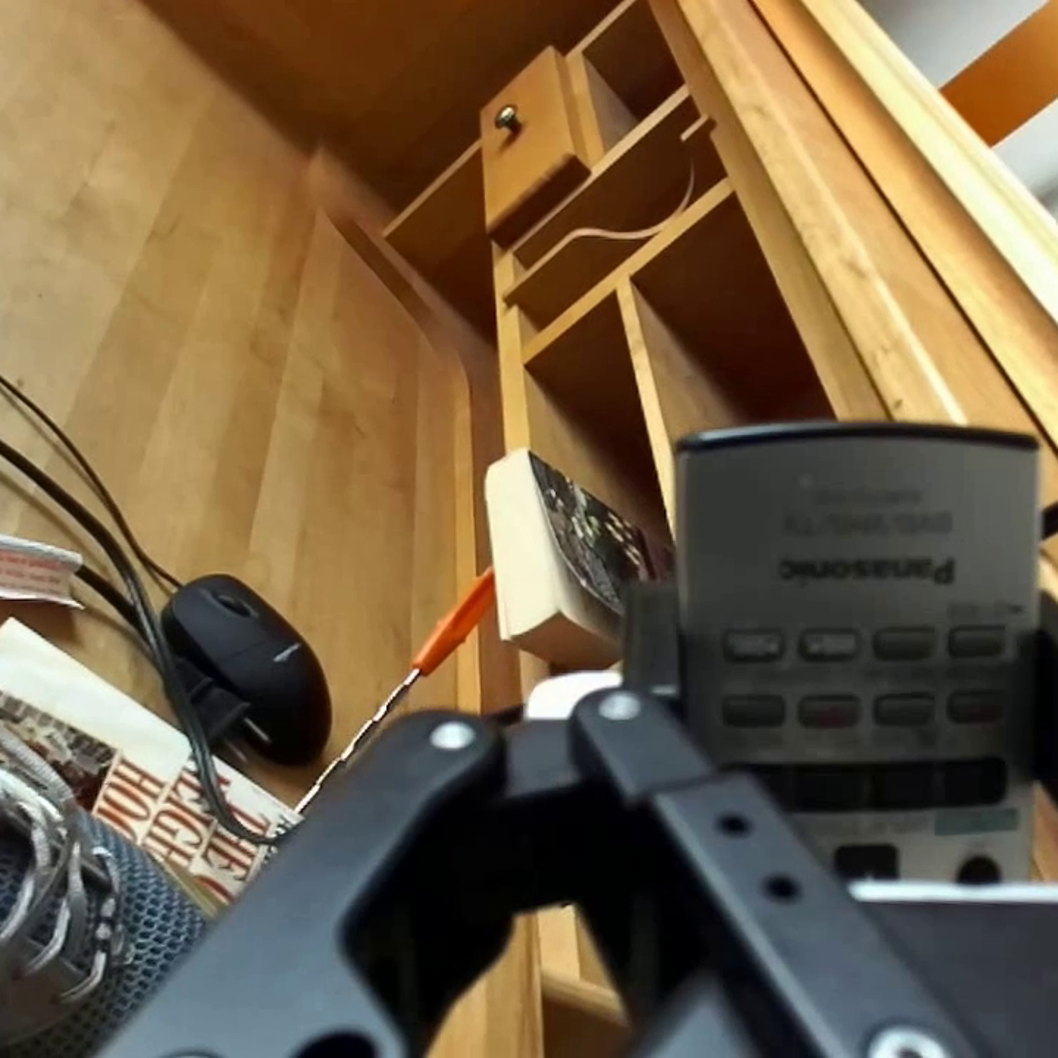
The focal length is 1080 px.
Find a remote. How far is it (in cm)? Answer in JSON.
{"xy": [854, 523], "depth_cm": 14.4}
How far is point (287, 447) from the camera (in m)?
0.692
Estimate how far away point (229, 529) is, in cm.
60.4
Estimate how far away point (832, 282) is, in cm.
37.1
